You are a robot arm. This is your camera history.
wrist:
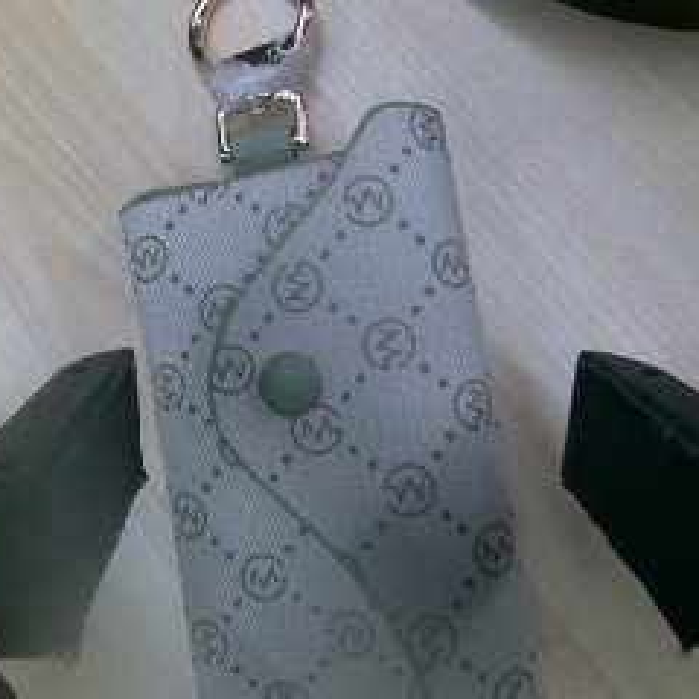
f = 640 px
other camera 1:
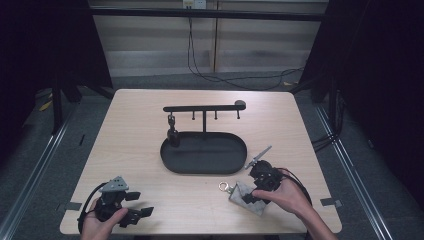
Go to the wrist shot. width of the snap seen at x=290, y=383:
1 cm
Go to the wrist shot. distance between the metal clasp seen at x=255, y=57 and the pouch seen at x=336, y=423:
7 cm
